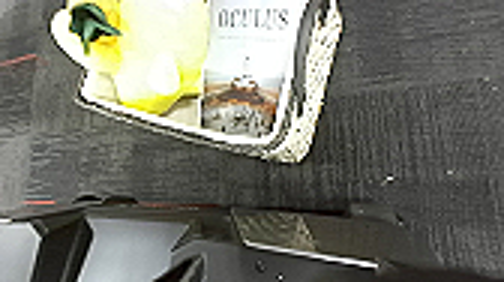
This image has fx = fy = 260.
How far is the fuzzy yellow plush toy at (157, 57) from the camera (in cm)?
39.9
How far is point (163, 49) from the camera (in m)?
0.41
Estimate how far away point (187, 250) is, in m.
0.25
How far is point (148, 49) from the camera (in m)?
0.40
